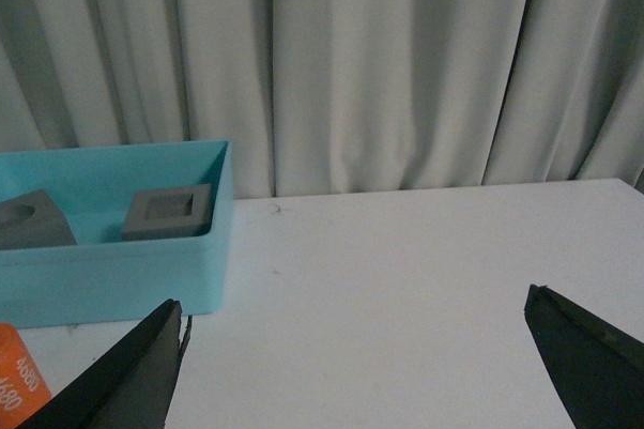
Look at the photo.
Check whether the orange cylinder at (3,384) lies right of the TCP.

no

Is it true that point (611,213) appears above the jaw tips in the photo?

yes

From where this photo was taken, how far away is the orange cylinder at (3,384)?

about 12.1 inches

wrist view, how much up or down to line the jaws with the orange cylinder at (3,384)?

down by 7.7 inches

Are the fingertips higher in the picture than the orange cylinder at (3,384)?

yes

